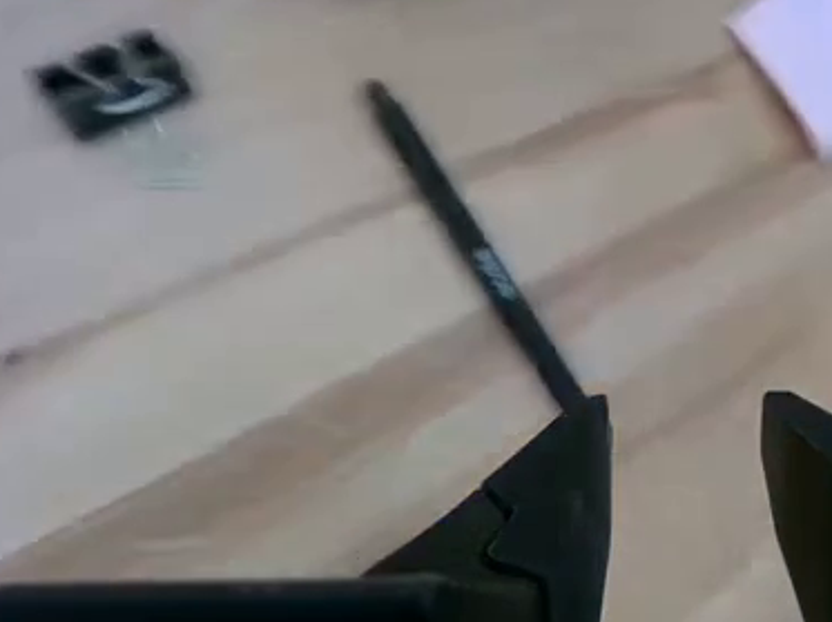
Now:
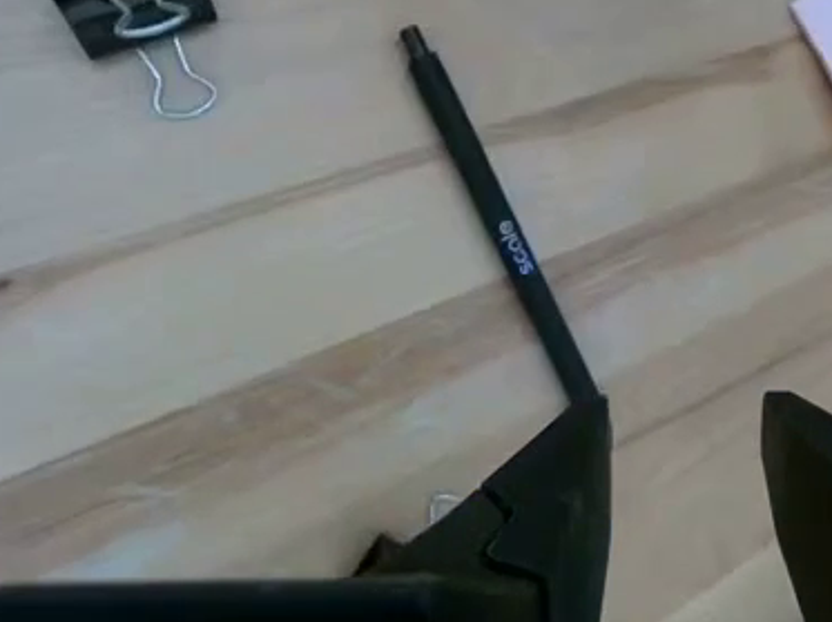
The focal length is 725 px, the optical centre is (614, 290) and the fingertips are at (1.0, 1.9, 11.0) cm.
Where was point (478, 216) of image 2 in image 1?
[457, 249]
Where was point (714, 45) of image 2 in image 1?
[661, 67]
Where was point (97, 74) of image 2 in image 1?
[86, 153]
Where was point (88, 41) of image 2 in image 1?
[75, 123]
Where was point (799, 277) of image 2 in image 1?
[773, 276]
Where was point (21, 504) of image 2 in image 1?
[54, 564]
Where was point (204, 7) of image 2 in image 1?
[180, 83]
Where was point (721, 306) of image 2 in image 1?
[702, 311]
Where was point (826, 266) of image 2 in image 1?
[797, 262]
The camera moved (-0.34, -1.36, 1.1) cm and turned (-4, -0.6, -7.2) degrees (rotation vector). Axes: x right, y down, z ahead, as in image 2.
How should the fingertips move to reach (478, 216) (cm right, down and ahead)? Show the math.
In image 1: (457, 249)
Lens distortion: small
With the camera's turn undone = (457, 249) rotated by (4, 0.6, 7.2) degrees = (473, 179)
Parallax in y = 179 − 216 = -37 px
Pixels from centre = 179 − 290 = -111 px
Depth = (focal length × move down − pixels from centre × move ahead) ÷ parallax = (725 × (-1.36) − (-111) × 1.1) ÷ (-37) = (-986 − (-122.1)) ÷ (-37) = -863.9 ÷ (-37) = 23.3 cm
Right of the camera = (x − centre x) × depth ÷ focal length = (478 − 614) × 23.3 ÷ 725 = -4.4 cm
Down from the camera = (y − centre y) × depth ÷ focal length = (216 − 290) × 23.3 ÷ 725 = -2.4 cm
Offset = (right, down, depth) − fingertips = (-4.4, -2.4, 23.3) − (1.0, 1.9, 11.0) = (-5.4, -4.3, 12.3) cm
Would closing now pinch that exact spot? no
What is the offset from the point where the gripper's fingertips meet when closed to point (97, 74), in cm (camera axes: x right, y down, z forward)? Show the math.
In image 1: (86, 153)
Lens distortion: small
With the camera's turn undone = (86, 153) rotated by (4, 0.6, 7.2) degrees = (112, 35)
Parallax in y = 35 − 74 = -39 px
Pixels from centre = 35 − 290 = -255 px
Depth = (focal length × move down − pixels from centre × move ahead) ÷ parallax = (725 × (-1.36) − (-255) × 1.1) ÷ (-39) = (-986 − (-280.5)) ÷ (-39) = -705.5 ÷ (-39) = 18.1 cm
Right of the camera ≈ -13.1 cm
Down from the camera ≈ -5.5 cm
Offset = (right, down, depth) − fingertips = (-13.1, -5.5, 18.1) − (1.0, 1.9, 11.0) = (-14.1, -7.4, 7.1) cm
Would closing now pinch that exact spot? no
